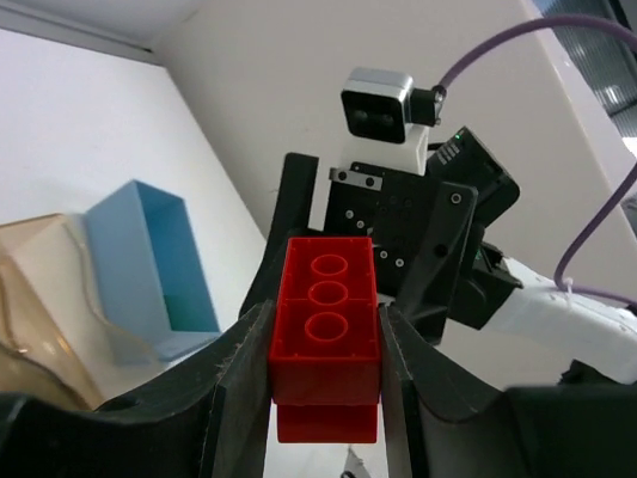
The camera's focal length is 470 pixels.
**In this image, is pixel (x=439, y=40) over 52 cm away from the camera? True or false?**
true

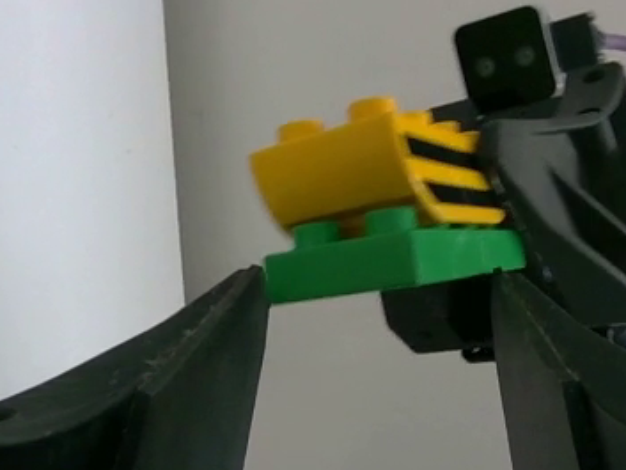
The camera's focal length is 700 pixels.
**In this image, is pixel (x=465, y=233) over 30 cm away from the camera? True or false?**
false

